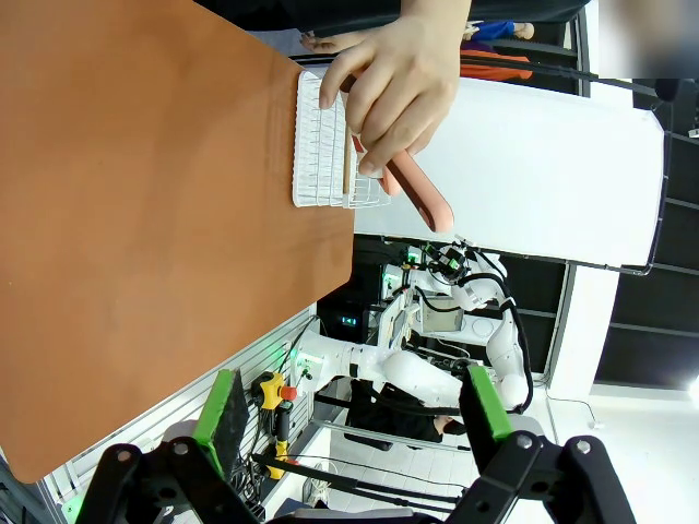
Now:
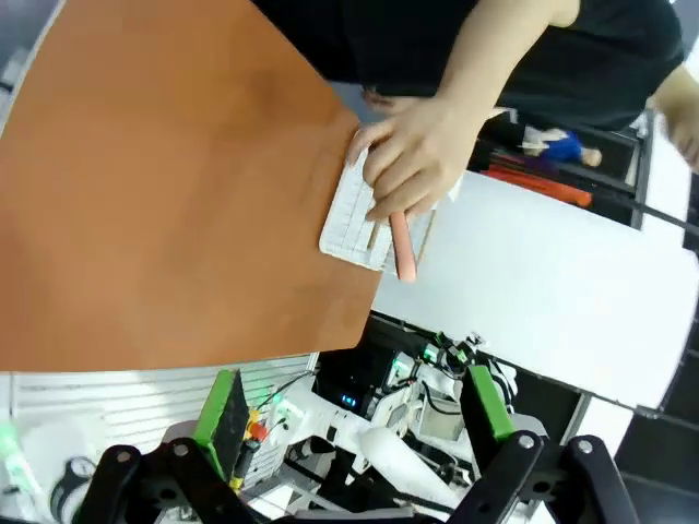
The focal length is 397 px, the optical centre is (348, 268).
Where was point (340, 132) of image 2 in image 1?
[284, 84]
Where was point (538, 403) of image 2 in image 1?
[529, 278]
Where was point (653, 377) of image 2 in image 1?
[636, 237]
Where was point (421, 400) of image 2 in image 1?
[416, 302]
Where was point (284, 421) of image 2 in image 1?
[306, 373]
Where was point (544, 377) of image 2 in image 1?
[530, 256]
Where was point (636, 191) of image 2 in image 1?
[577, 56]
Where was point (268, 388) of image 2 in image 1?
[282, 347]
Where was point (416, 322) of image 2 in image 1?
[396, 234]
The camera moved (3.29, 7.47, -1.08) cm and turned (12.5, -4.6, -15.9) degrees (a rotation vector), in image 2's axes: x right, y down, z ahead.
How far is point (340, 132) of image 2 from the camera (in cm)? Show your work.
Match in image 1: (284, 84)
Lens distortion: too large to triangulate
Depth ~ 83.1 cm
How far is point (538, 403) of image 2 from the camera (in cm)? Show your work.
Match in image 1: (529, 278)
Lens distortion: too large to triangulate
Depth ~ 377.8 cm
